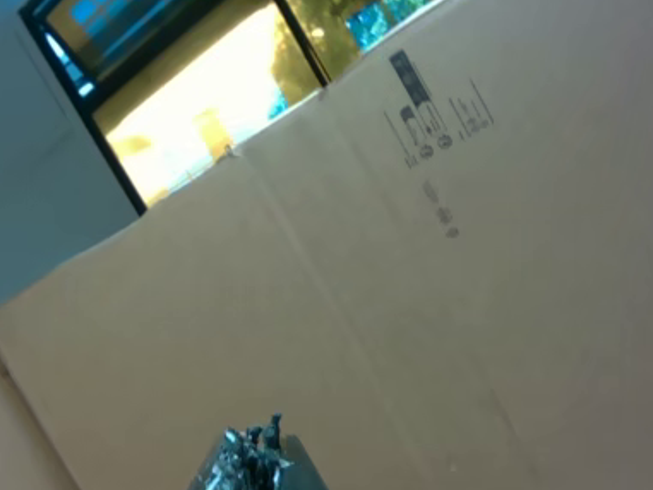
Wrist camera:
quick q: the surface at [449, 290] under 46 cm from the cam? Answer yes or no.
no

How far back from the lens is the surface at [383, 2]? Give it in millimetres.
2529

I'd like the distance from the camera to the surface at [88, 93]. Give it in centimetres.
297.4

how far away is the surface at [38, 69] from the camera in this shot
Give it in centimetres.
288.6

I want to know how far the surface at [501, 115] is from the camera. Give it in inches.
25.5

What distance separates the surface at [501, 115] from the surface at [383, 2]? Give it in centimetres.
210.0

